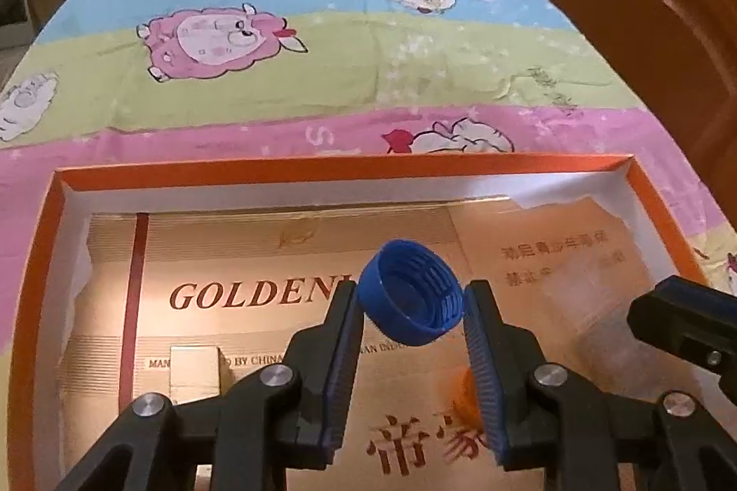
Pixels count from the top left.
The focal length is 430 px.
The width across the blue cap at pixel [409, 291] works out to 0.029 m.
